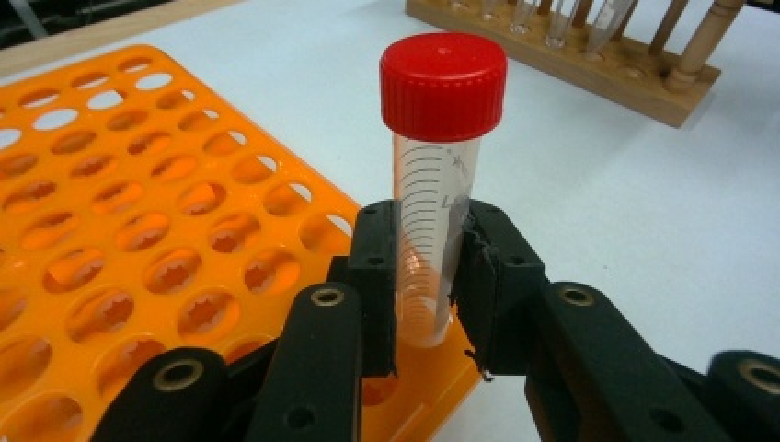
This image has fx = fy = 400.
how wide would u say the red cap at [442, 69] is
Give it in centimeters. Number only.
1.8
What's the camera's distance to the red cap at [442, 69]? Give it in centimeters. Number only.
5.7
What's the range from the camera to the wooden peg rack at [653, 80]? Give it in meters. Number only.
0.270
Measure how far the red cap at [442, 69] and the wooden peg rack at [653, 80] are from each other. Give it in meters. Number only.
0.285
